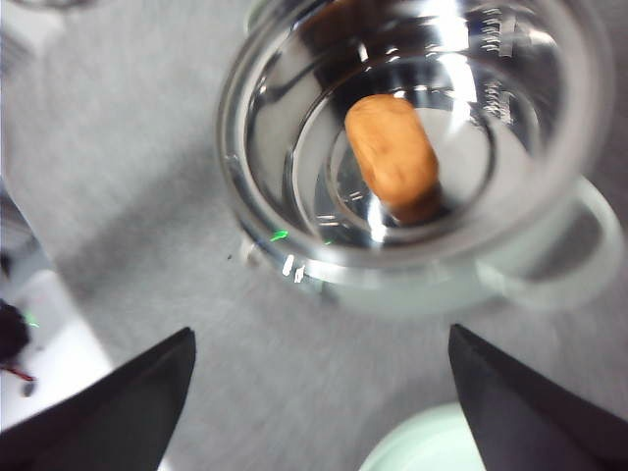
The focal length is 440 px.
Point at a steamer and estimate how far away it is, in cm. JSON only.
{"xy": [285, 186], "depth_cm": 33.1}
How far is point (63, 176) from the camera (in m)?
0.538
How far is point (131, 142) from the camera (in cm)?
51.9
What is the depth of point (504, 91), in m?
0.314
